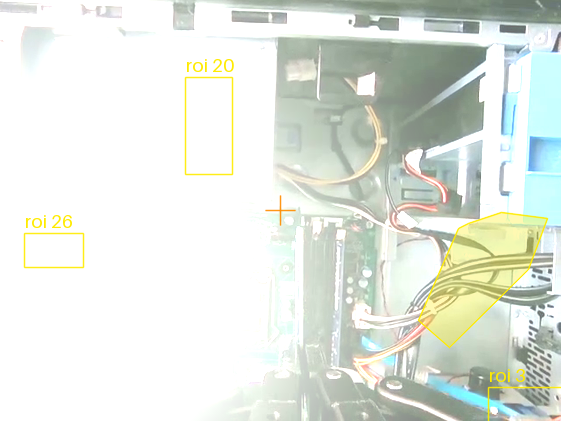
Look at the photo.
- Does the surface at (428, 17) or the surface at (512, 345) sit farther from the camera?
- the surface at (512, 345)
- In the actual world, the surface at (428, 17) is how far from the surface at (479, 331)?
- 0.297 m
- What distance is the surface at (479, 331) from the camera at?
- 0.336 m
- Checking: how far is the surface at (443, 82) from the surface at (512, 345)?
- 0.268 m
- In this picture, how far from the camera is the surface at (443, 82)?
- 0.228 m
